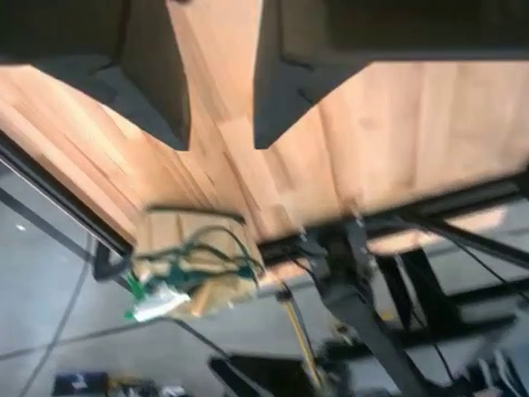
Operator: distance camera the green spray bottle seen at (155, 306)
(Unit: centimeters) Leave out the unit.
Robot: 51.3
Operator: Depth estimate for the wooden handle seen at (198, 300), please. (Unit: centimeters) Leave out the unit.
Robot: 59.0
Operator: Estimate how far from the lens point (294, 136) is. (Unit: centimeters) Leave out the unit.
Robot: 51.2
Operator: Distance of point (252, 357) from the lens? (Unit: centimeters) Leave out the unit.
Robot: 36.6
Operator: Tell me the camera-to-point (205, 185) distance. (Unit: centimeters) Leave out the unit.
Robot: 56.4
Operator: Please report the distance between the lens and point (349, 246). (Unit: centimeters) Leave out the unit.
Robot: 68.7
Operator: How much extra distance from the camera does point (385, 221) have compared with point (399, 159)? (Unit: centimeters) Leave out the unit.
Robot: 9.8
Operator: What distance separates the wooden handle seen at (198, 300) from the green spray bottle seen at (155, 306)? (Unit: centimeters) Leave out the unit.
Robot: 9.2
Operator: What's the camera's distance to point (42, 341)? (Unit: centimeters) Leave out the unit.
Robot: 306.8
